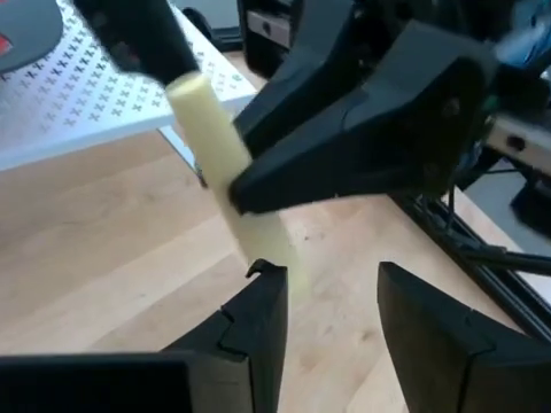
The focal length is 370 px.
**Question:** Compare the slim pale-yellow knife at [216, 143] with the point at [83, 203]: which one is closer to the camera?
**Answer:** slim pale-yellow knife at [216, 143]

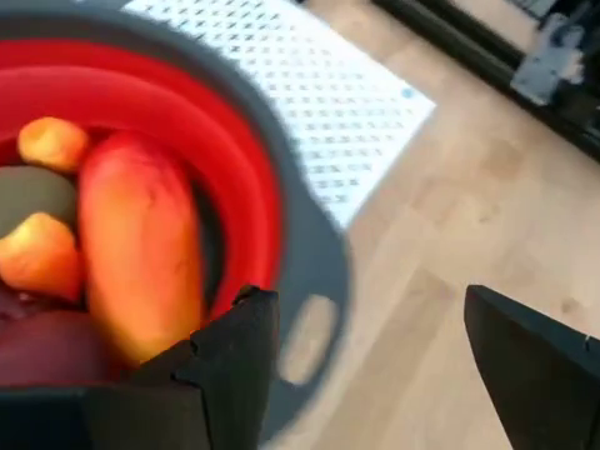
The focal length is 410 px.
**Question:** Compare the elongated red-orange fruit at [140, 244] with the dark red ball at [1, 341]: which one is closer to the camera?
**Answer:** dark red ball

